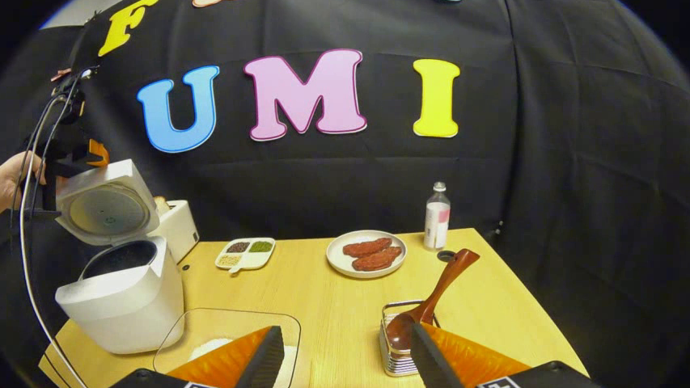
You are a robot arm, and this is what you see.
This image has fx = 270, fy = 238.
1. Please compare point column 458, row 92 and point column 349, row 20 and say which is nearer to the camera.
point column 349, row 20
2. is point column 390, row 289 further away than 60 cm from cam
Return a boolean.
false
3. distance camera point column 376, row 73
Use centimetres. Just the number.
73
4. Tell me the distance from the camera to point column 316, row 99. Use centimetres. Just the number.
73
